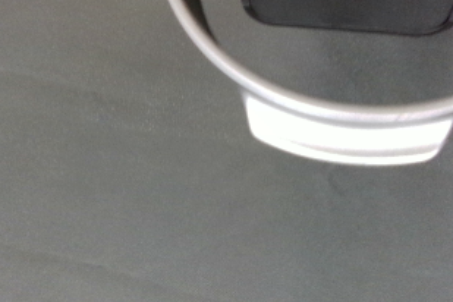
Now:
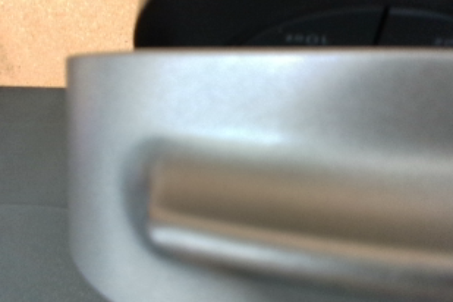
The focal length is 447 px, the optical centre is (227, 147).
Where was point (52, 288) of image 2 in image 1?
[81, 41]
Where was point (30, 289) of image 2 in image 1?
[60, 42]
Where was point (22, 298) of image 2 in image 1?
[54, 50]
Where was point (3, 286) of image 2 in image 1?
[34, 40]
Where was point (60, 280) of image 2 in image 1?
[89, 35]
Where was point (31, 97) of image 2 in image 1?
out of view
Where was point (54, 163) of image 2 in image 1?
out of view
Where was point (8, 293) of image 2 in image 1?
[39, 46]
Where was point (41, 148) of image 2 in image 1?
out of view
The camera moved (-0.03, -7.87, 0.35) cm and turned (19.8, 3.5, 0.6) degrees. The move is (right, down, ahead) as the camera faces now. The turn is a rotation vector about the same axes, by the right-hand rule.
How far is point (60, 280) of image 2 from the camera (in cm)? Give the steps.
Same point in image 1: (89, 35)
Lens distortion: small
Without the rotation = (89, 35) rotated by (-19.8, -3.5, -0.6) degrees = (62, 193)
Shift in y = 193 - 280 = -87 px
Pixels from centre = 193 - 147 = 46 px
Depth = (focal length · move down - pixels from centre · move ahead) / shift = (447 · (-7.87) - 46 · 0.35) / (-87) = (-3517.89 - 16.1) / (-87) = -3533.99 / (-87) = 40.6 cm
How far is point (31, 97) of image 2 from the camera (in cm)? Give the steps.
Same point in image 1: out of view, so can't triangulate
Estimated depth ≈ 60.5 cm
